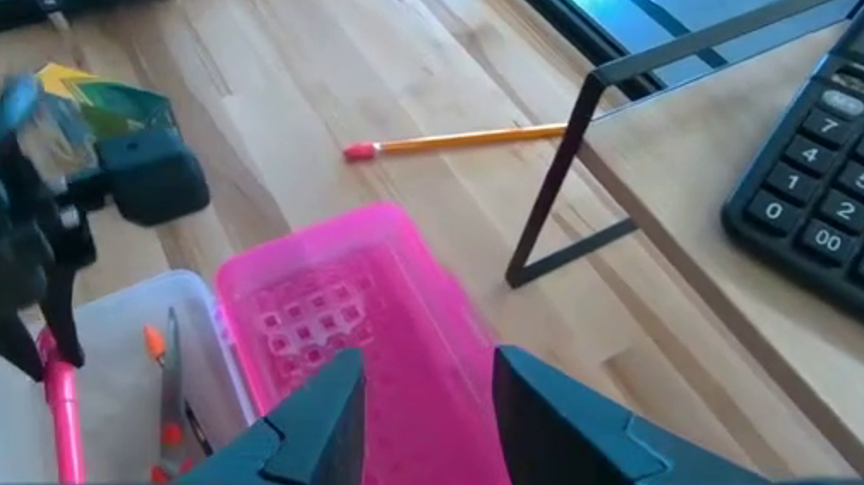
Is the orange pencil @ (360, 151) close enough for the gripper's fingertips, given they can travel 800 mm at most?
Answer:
Yes
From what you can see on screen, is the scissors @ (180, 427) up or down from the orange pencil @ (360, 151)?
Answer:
Down
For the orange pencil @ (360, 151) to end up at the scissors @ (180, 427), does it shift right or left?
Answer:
Left
